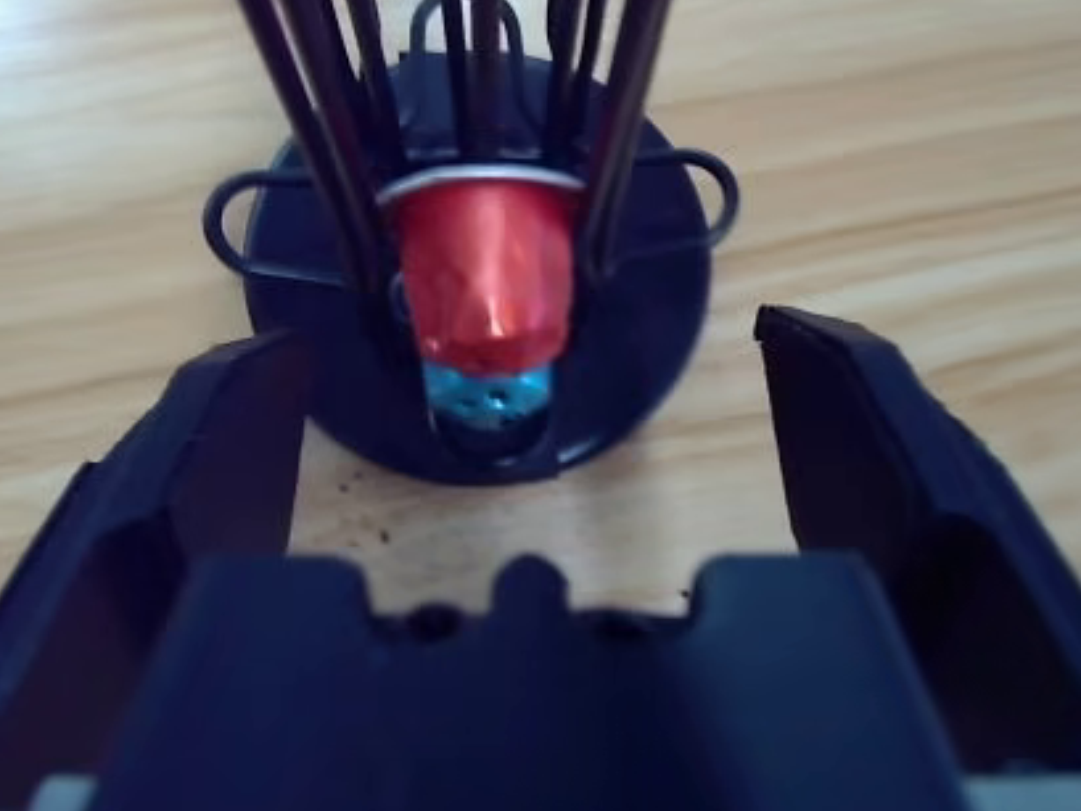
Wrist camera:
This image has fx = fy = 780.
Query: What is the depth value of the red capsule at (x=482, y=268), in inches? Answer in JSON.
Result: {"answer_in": 4.7}
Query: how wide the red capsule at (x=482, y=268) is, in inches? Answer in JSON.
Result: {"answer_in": 1.1}
